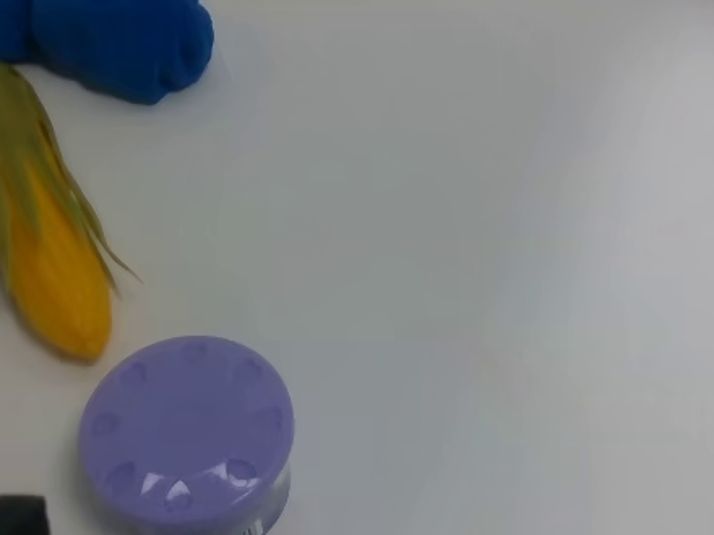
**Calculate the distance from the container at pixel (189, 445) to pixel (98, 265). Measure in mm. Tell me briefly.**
Best guess: 151 millimetres.

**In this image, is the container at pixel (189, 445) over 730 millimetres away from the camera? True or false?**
false

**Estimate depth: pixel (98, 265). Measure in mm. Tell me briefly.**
478 millimetres, roughly.

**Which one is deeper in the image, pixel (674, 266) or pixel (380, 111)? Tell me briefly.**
pixel (380, 111)

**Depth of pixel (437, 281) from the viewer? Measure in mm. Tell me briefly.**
484 millimetres.

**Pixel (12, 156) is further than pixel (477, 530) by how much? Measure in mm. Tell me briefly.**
Approximately 103 millimetres.

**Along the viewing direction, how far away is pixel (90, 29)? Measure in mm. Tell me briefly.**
Around 538 millimetres.

